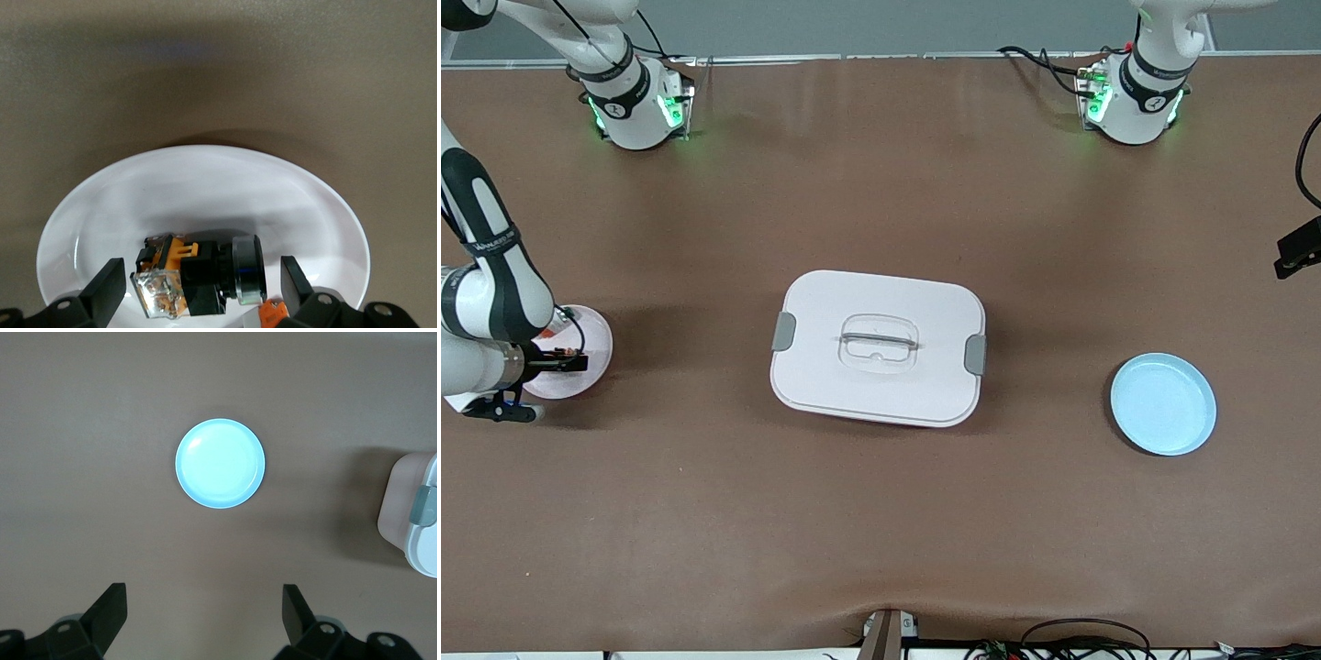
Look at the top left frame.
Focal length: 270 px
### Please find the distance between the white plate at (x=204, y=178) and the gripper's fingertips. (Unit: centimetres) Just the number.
6.0

